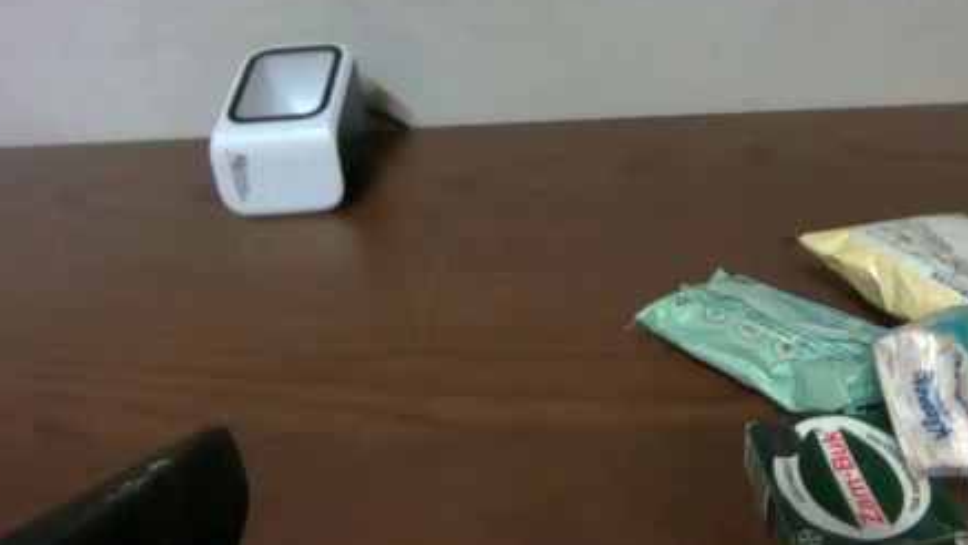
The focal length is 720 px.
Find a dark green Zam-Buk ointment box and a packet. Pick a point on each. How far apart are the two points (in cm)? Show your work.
Dark green Zam-Buk ointment box: at (873, 535), depth: about 24.3 cm
Packet: at (774, 340), depth: about 31.9 cm
Difference in the image plane: about 5.6 cm
Depth difference = 31.9 - 24.3 = 7.6 cm
Straight-line distance = sqrt(difference in the image plane^2 + depth difference^2) = sqrt(5.6^2 + 7.6^2) = 9.4 cm
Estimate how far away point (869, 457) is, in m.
0.27
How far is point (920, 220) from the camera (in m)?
0.37
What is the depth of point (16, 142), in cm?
65.2
